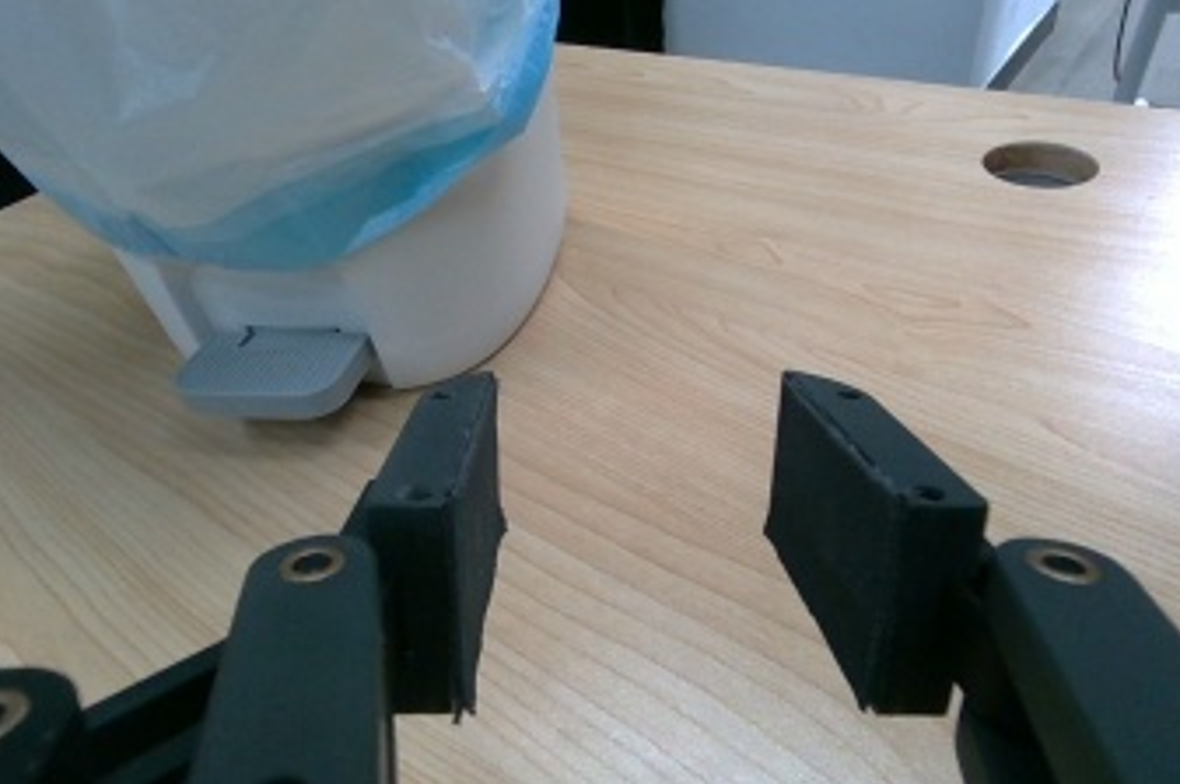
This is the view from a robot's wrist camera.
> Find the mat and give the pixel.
I don't see the mat anywhere in the frame.
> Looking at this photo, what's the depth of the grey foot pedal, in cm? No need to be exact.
27 cm.
